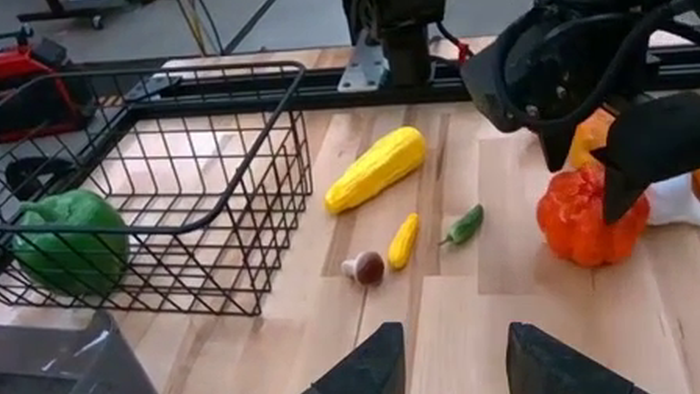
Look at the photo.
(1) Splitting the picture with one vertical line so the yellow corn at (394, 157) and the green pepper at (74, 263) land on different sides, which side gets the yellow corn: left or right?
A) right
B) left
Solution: A
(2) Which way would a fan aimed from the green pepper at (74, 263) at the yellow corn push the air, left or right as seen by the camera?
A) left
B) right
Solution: B
